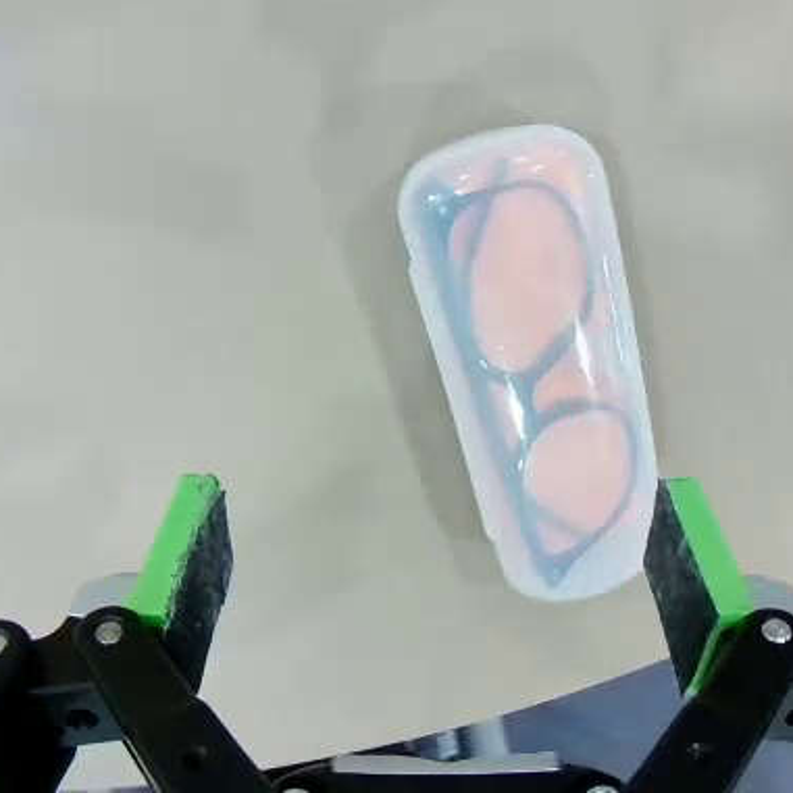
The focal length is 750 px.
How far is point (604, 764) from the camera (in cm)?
167.1
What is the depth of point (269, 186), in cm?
22.1
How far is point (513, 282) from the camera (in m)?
0.237
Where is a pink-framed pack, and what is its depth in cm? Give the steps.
Location: (527, 359)
Opposite edges: (443, 384), (635, 345)
Size in the image = √((635 - 443)² + (384 - 345)²) = 196 px
Actual size ≈ 6.6 cm
Distance = focal length × actual size / size in the image = 750 × 6.6 / 196 = 25.3 cm
